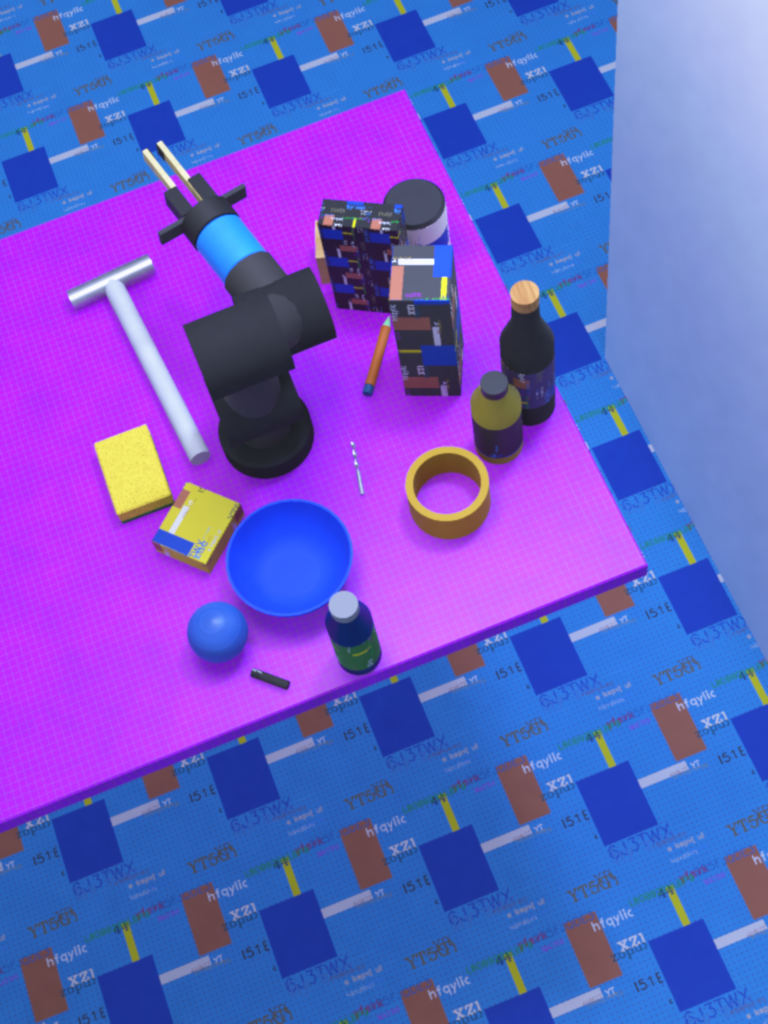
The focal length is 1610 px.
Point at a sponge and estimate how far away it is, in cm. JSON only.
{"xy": [134, 474], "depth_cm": 185.5}
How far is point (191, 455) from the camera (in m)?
1.865
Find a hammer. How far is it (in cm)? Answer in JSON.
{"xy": [143, 346], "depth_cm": 193.4}
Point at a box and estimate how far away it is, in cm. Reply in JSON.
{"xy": [360, 251], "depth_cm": 183.9}
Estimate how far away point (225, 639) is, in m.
1.721
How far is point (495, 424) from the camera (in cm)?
175.9
